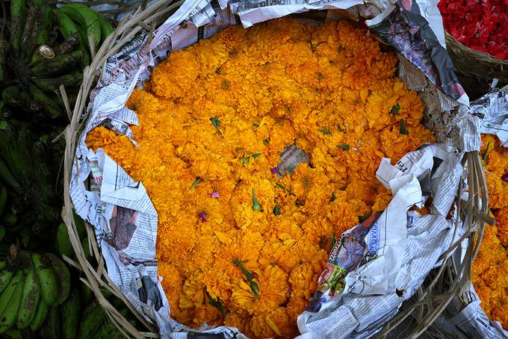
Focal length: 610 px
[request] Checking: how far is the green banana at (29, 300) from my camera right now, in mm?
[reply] 1172 mm
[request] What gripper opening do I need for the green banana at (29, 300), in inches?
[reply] 1.3 in
